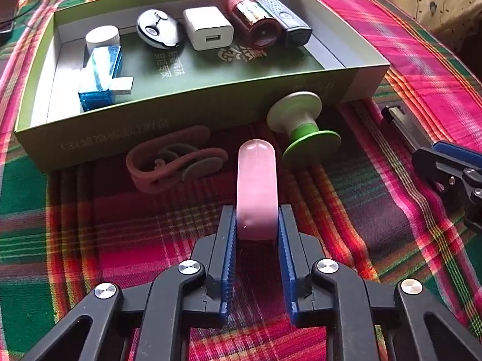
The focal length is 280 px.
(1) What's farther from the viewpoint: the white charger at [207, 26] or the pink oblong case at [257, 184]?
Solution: the white charger
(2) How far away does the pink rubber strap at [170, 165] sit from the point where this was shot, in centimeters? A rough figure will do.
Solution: 12 cm
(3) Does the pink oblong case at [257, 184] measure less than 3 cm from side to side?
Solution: yes
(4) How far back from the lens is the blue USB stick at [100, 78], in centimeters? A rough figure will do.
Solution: 15 cm
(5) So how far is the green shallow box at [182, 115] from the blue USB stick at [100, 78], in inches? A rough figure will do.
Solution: 3 in
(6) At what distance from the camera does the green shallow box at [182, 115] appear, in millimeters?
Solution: 135 mm
